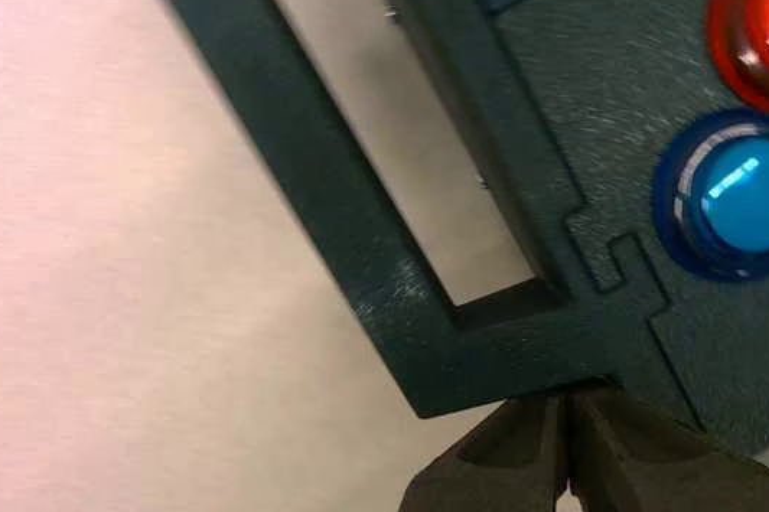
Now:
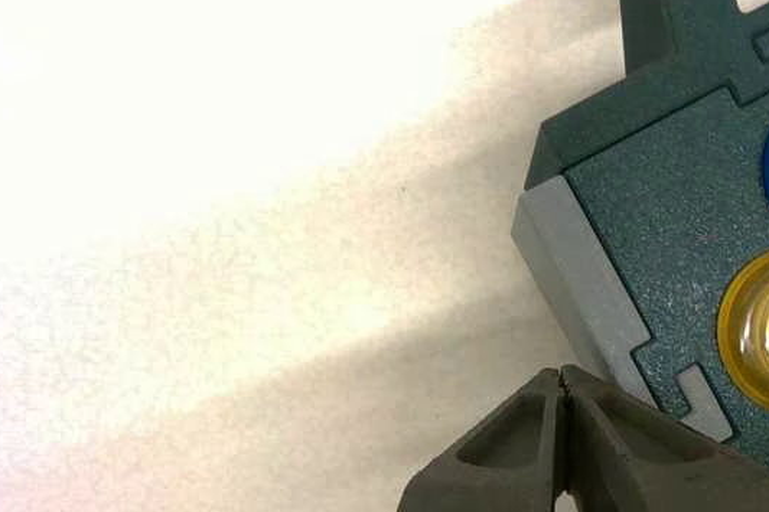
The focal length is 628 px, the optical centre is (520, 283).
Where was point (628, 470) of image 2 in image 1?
on the gripper
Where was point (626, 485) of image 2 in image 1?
on the gripper
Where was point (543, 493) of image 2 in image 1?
on the gripper
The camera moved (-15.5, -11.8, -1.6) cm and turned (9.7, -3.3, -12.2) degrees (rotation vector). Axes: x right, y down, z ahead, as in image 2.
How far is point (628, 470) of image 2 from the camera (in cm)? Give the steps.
In image 1: it moves with the camera, so can't triangulate
Depth: about 8.5 cm
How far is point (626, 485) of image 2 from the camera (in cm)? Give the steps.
In image 1: it moves with the camera, so can't triangulate
Depth: about 8.5 cm
